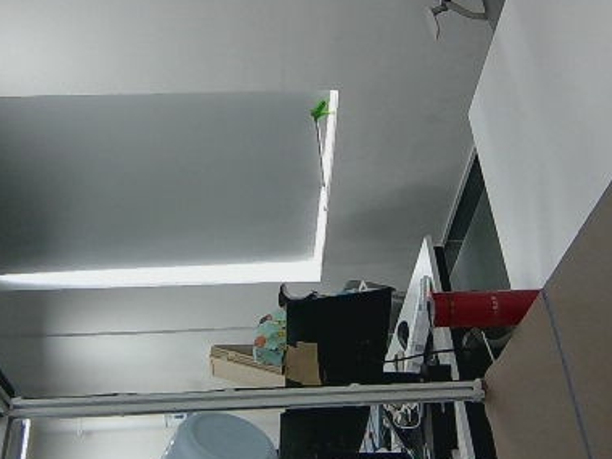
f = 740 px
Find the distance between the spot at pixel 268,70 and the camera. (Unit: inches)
129.6in
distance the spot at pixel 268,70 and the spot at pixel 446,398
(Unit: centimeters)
216.0cm
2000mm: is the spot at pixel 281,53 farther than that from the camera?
yes
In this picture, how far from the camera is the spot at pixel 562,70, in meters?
1.278m
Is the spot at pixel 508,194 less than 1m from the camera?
no
